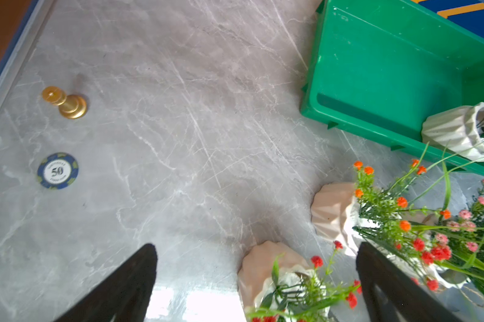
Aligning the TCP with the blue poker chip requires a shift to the left.
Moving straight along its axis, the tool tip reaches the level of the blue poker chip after 14.4 cm.
